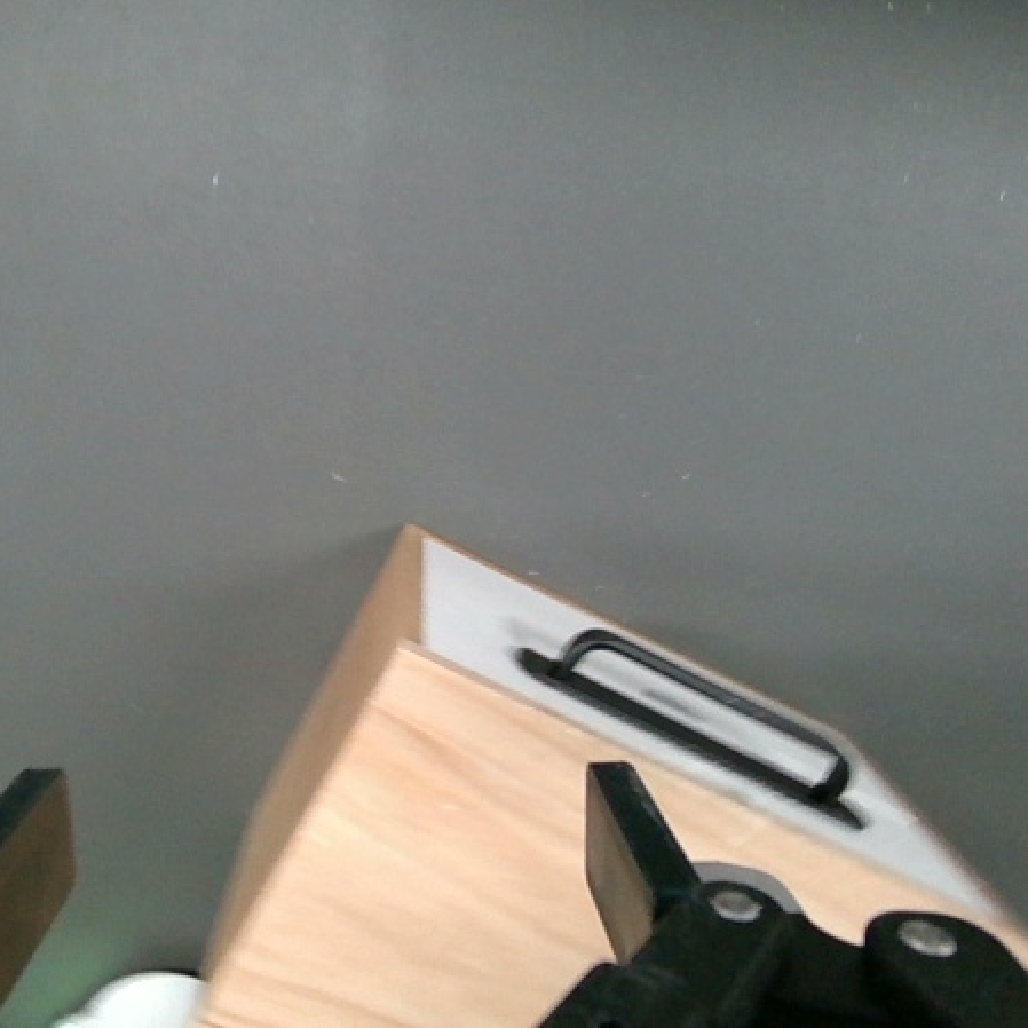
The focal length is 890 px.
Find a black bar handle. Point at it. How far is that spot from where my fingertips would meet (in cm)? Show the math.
Where the fingertips would meet: pixel (331, 823), depth ~ 16.4 cm
Black bar handle: pixel (555, 671), depth ~ 44.8 cm
Forward = object depth - fingertip depth = 44.8 - 16.4 = 28.4 cm
Right of the fingertips ~ 9.5 cm
Down from the fingertips ~ 3.1 cm
Distance = sqrt(forward**2 + right**2 + down**2) = sqrt(28.4**2 + 9.5**2 + 3.1**2) = 30.1 cm
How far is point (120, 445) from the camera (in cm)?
59.8
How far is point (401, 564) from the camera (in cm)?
53.0
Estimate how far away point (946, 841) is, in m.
0.641
